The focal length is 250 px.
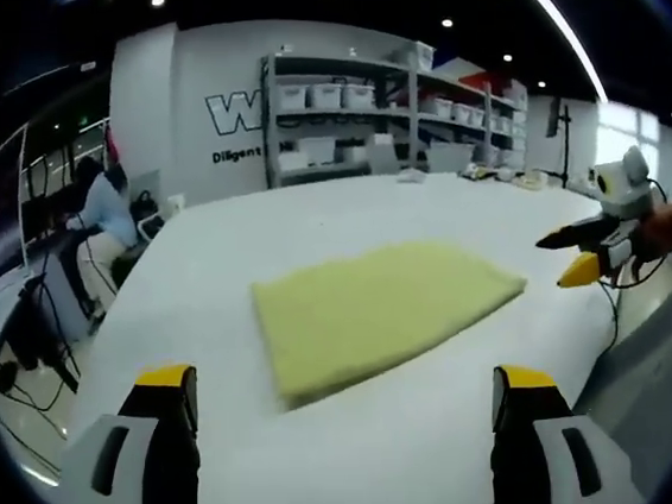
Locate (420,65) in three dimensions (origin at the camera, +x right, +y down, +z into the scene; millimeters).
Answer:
(970, -2224, 2280)

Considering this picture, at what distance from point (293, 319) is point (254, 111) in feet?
8.787

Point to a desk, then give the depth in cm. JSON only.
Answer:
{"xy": [220, 240], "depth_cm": 56.4}

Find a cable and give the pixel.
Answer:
[614, 312]

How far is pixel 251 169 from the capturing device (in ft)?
8.235

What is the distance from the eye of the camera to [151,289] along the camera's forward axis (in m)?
0.373

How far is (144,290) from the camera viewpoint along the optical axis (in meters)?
0.368

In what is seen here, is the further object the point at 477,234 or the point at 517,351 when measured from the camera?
the point at 477,234

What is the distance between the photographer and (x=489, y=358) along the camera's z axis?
0.210 m

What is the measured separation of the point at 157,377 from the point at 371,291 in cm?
28.6

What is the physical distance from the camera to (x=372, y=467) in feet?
0.432

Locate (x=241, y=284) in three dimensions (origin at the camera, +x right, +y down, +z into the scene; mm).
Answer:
(-149, 51, 377)

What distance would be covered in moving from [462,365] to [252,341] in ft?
0.746

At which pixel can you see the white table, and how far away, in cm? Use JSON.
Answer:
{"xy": [321, 216], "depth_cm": 67.1}

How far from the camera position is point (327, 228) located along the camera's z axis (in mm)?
579

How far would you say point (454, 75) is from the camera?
121.73 inches

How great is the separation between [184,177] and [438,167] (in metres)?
2.377

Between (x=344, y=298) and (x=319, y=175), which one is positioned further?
(x=319, y=175)

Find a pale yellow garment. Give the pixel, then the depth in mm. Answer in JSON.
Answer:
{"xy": [381, 312], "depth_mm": 297}

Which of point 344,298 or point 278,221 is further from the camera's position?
point 278,221

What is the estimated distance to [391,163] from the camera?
2.381 meters
